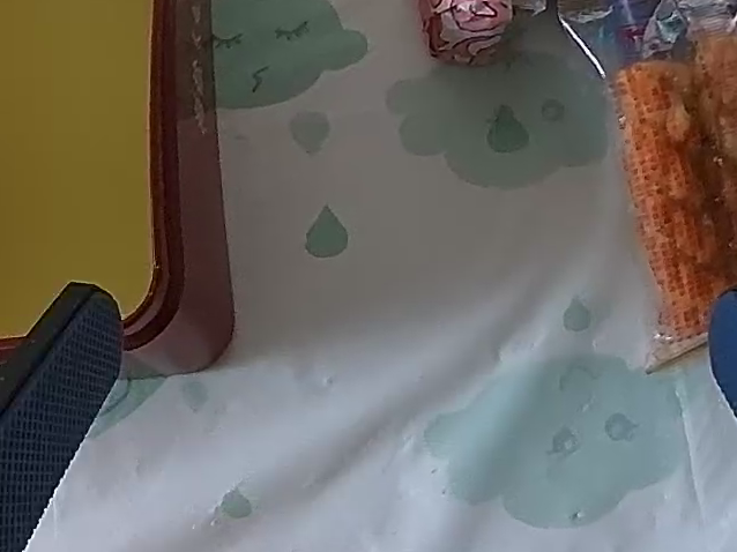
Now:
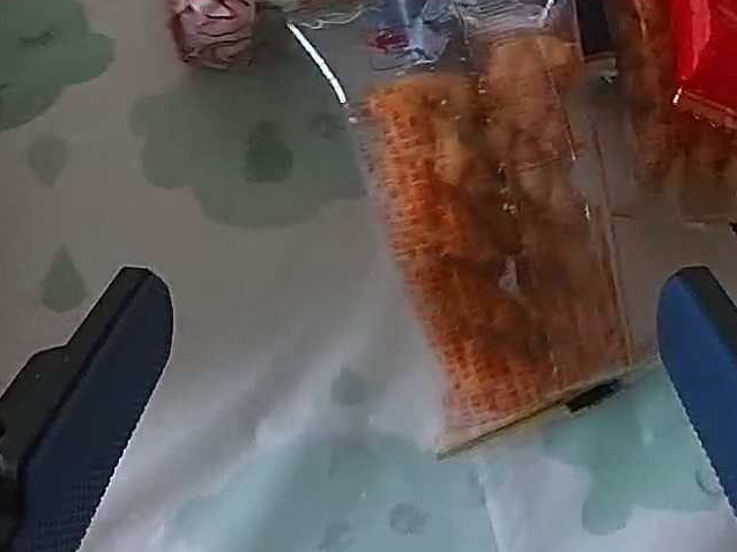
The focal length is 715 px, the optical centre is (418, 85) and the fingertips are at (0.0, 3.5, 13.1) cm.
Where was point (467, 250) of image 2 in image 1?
[687, 192]
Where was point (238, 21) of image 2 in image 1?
[498, 19]
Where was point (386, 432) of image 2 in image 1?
[603, 354]
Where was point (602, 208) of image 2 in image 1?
out of view
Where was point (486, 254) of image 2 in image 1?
[700, 197]
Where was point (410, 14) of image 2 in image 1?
[639, 16]
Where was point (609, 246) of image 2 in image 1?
out of view
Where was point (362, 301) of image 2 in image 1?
[587, 246]
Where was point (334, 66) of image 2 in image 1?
[595, 50]
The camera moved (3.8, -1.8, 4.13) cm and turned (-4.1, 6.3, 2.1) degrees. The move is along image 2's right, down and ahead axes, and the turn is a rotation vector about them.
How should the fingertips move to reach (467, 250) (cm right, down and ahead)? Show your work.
Same point in image 1: (687, 192)
Lens distortion: too large to triangulate
Depth by eye ≈ 12.6 cm
Right of the camera = (x - centre x) * depth / focal length = (467 - 418) * 12.6 / 715 = 0.9 cm
Down from the camera = (y - centre y) * depth / focal length = (250 - 85) * 12.6 / 715 = 2.9 cm
Offset = (right, down, depth) - fingertips = (0.9, 2.9, 12.6) - (0.0, 3.5, 13.1) = (0.9, -0.6, -0.5) cm
Between the fingers? yes
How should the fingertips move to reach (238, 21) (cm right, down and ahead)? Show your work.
Same point in image 1: (498, 19)
Lens distortion: small
With the camera's turn undone = (498, 19) rotated by (4.1, -6.3, -2.1) degrees = (416, -34)
Shift in x = 416 - 238 = 178 px
Pixels from centre = 416 - 418 = -2 px
Depth = (focal length * move right - pixels from centre * move ahead) / shift = (715 * 3.8 - (-2) * 4.13) / 178 = (2717 - (-8.26)) / 178 = 2725.26 / 178 = 15.3 cm
Right of the camera = (x - centre x) * depth / focal length = (238 - 418) * 15.3 / 715 = -3.9 cm
Down from the camera = (y - centre y) * depth / focal length = (21 - 85) * 15.3 / 715 = -1.4 cm
Offset = (right, down, depth) - fingertips = (-3.9, -1.4, 15.3) - (0.0, 3.5, 13.1) = (-3.9, -4.9, 2.2) cm
Between the fingers? no
